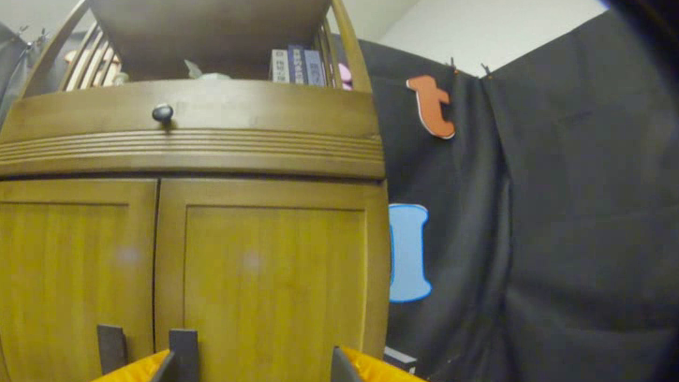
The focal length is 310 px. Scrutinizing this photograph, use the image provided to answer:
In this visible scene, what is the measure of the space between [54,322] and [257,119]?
400 mm

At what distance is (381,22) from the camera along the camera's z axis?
1.556 metres

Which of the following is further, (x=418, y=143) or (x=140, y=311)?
(x=418, y=143)

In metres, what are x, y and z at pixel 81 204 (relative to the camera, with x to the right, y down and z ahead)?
(-0.296, 0.008, 0.255)

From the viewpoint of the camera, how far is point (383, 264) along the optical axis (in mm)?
361

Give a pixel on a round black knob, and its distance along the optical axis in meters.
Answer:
(162, 112), 0.317 meters

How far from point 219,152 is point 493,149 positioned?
75.0 centimetres

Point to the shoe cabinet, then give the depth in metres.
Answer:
[184, 167], 0.319 metres

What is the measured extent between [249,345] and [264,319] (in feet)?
0.132

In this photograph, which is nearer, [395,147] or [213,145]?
[213,145]

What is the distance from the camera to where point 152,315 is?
0.253 metres

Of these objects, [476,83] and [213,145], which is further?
[476,83]

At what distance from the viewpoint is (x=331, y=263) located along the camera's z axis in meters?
0.340

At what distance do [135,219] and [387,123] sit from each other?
63.2 centimetres

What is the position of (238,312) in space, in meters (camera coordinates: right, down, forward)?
(-0.106, 0.152, 0.291)

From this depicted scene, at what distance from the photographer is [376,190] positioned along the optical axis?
0.386 metres

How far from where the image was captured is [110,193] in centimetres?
27.5

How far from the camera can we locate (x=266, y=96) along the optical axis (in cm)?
38.7

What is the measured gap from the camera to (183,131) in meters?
0.334
